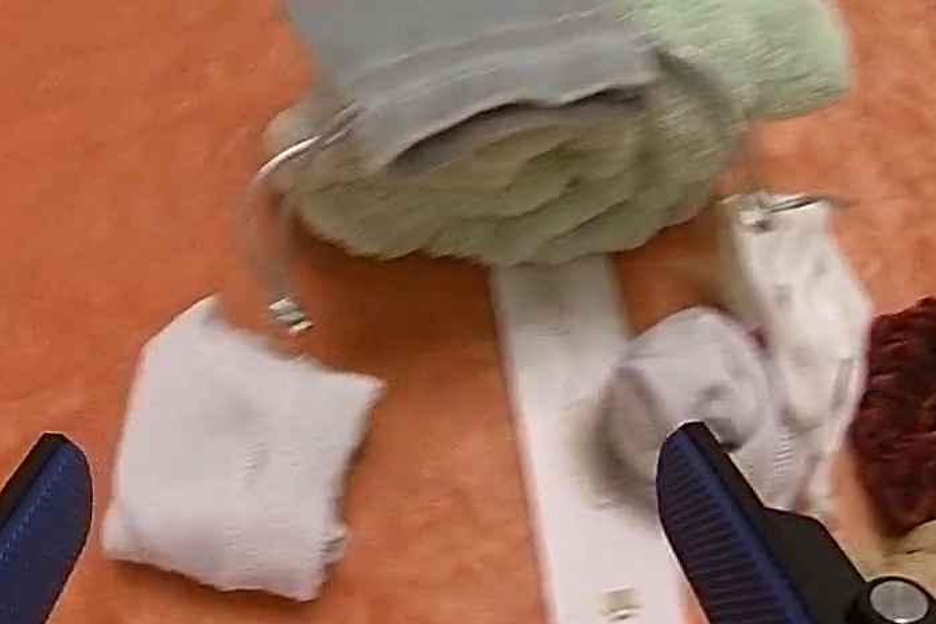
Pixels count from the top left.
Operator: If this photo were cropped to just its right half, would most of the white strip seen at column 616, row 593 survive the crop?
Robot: yes
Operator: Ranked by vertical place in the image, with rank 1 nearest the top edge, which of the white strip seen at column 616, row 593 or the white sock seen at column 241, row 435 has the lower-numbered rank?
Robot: the white sock
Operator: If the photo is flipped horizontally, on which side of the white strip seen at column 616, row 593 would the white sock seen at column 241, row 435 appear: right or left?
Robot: right
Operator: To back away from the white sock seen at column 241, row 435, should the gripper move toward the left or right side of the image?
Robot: right
